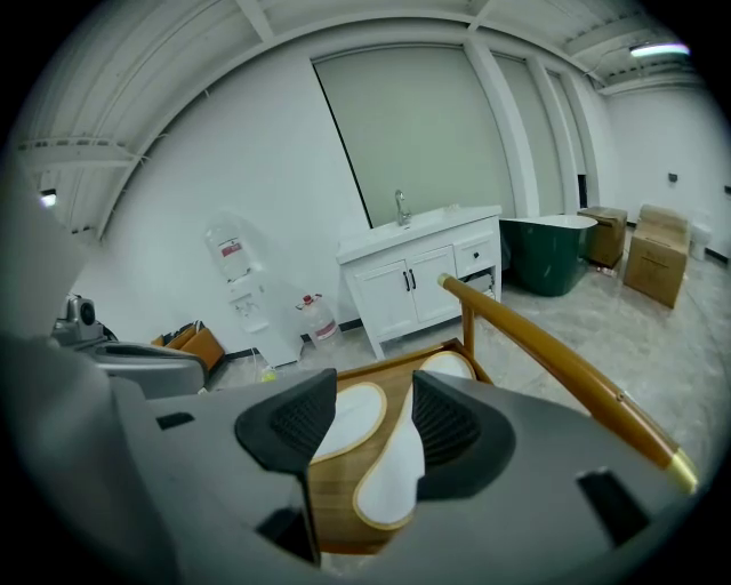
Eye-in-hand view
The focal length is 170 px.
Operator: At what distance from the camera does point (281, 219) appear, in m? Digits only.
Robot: 1.22
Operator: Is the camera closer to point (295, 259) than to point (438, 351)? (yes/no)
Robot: no
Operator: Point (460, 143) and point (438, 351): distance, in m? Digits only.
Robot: 1.76
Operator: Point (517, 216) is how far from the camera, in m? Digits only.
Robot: 1.39
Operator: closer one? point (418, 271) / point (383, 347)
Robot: point (418, 271)
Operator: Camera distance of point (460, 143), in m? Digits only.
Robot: 1.14
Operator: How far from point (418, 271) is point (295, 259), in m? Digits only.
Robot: 1.00
